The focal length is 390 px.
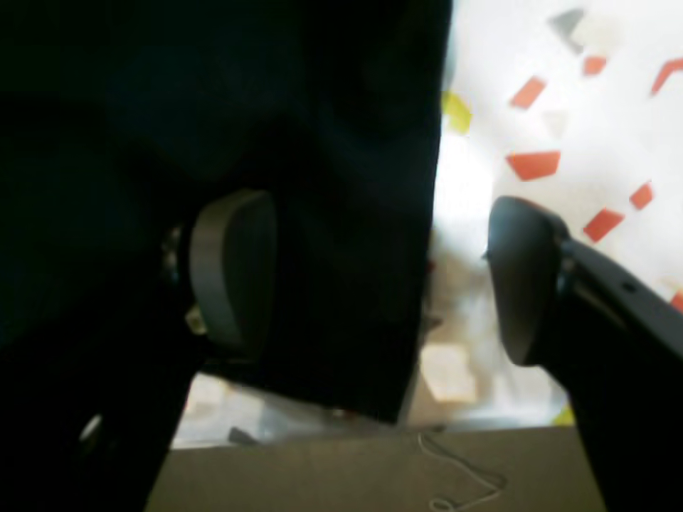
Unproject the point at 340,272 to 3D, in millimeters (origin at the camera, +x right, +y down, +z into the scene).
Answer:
(0, 4, 101)

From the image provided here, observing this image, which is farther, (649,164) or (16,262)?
(16,262)

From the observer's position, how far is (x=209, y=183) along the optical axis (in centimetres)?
10.7

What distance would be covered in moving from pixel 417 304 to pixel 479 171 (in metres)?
0.040

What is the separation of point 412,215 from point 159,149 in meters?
0.069

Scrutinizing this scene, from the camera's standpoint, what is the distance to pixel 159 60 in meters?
0.110

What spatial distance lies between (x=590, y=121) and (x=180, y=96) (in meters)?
0.108

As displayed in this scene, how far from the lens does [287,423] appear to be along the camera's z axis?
5.24 inches

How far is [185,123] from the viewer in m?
0.109

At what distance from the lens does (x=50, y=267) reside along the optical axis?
0.117 meters

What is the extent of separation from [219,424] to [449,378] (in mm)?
81

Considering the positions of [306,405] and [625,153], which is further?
[306,405]

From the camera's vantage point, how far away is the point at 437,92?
9.8 cm

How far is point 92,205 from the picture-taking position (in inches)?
4.40

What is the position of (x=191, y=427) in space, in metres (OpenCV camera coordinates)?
(-0.051, 0.060, 0.140)

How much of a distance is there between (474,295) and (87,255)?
109 mm

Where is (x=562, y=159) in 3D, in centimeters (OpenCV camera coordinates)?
(5.8, -2.5, 9.7)

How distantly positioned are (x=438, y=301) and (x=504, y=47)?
0.068 metres

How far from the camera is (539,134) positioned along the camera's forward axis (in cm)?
9.6

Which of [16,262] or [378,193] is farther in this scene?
[16,262]

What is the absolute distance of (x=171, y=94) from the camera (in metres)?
0.110
